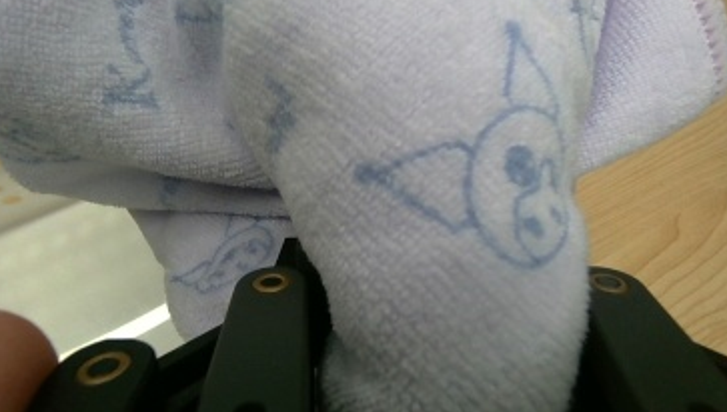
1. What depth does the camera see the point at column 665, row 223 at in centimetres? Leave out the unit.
30.7
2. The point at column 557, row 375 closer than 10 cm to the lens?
yes
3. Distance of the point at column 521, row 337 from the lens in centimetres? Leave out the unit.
6.0
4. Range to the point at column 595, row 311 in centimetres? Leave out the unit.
7.0
